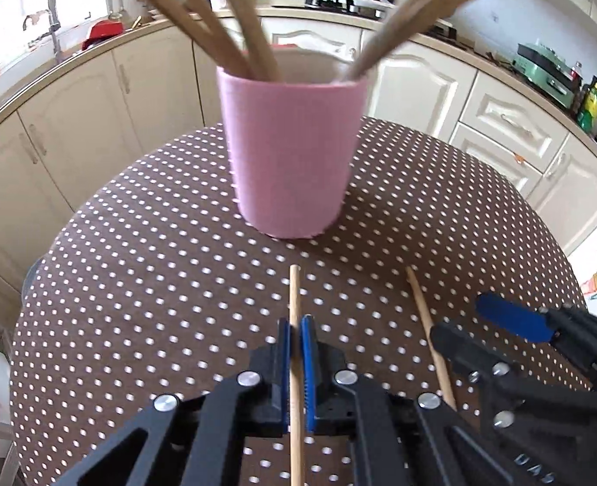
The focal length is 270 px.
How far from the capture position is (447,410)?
2.07 inches

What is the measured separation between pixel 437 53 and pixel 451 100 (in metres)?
0.168

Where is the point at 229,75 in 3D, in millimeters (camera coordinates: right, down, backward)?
(-33, -82, -109)

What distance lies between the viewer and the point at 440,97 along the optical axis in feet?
2.282

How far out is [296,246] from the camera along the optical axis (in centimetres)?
18.9

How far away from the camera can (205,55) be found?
3.007 ft

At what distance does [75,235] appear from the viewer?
0.183 meters

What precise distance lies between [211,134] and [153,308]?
0.646ft

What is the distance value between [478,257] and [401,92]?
0.794m

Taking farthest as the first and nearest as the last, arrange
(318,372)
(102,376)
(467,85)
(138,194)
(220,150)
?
(467,85), (220,150), (138,194), (102,376), (318,372)

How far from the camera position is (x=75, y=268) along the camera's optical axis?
165mm

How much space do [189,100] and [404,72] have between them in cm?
95.7

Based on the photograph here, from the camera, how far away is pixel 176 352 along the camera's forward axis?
0.140 metres

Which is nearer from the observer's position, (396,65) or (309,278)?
(309,278)

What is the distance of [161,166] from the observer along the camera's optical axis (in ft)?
0.771

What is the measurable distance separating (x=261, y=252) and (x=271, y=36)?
3.201 feet

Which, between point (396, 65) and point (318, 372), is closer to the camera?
point (318, 372)

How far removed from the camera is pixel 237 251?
18.4 centimetres

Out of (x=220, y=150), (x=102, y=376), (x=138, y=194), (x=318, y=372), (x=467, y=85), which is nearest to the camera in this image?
(x=318, y=372)

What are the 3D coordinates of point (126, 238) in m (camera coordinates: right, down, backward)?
(-0.140, -0.006, -0.185)

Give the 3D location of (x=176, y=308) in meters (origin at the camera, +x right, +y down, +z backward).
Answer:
(-0.079, 0.042, -0.156)

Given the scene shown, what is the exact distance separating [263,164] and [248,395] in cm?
11.6

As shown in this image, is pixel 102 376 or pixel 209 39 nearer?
pixel 209 39
